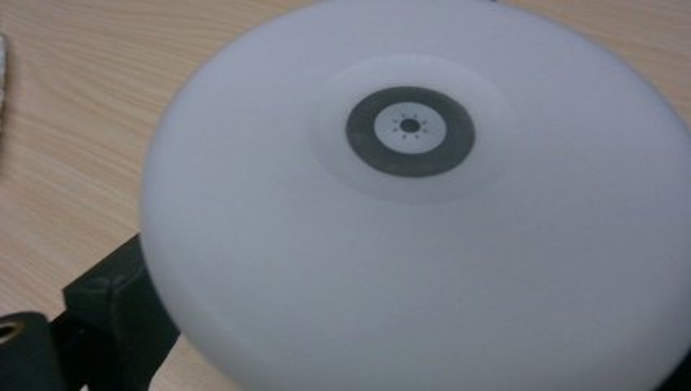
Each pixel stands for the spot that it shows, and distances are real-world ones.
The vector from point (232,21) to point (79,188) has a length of 17.8 centimeters.
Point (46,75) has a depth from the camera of 26.1 centimeters.
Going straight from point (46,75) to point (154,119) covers 10.8 centimeters.
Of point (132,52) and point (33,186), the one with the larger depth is point (132,52).
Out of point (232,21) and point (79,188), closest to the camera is point (79,188).
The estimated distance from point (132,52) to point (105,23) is 5.8 centimeters.
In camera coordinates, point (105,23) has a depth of 29.9 centimeters.
